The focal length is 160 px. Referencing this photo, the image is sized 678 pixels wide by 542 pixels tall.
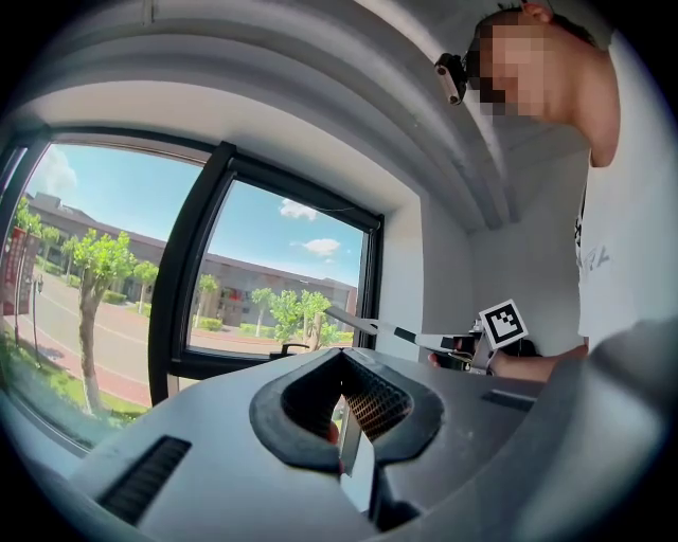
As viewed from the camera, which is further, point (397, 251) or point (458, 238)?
point (458, 238)

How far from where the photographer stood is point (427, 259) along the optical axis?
707 mm

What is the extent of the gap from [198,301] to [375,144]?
3.448 ft

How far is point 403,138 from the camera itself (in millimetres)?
658

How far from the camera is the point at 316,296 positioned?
2.584 feet

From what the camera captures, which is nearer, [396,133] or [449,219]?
[396,133]

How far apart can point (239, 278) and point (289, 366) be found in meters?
0.657

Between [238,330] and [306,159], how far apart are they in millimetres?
794

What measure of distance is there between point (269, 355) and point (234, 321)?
0.203m

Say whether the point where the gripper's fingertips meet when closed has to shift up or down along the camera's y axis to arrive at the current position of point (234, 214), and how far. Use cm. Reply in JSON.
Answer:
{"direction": "up", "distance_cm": 29.7}

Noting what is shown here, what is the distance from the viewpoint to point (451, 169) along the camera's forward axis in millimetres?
760

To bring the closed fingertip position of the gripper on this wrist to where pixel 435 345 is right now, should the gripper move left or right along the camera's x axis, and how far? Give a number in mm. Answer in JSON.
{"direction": "right", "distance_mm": 163}

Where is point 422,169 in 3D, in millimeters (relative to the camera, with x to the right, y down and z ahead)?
(504, -609, 823)

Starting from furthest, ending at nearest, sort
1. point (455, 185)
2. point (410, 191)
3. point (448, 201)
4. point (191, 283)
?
point (448, 201) > point (455, 185) > point (410, 191) > point (191, 283)

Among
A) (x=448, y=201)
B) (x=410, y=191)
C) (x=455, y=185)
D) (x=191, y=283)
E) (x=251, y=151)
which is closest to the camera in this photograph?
(x=191, y=283)

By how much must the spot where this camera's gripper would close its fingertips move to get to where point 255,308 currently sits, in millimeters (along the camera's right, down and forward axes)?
(-363, 114, 517)

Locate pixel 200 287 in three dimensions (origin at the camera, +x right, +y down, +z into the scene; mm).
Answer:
(-542, 71, 510)

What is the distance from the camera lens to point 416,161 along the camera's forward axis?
0.775m

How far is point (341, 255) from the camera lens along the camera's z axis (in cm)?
90.1

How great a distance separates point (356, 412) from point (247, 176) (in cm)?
81.9

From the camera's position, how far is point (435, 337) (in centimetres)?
25.0

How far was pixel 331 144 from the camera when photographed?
1.779 ft

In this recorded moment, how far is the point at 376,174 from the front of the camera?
26.11 inches

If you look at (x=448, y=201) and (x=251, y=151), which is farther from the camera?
(x=448, y=201)

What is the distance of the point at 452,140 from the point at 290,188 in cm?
84.9

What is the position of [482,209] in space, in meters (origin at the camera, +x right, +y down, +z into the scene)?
(1.144, -0.484, 0.985)

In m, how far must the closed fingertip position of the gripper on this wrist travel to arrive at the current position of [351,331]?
0.824
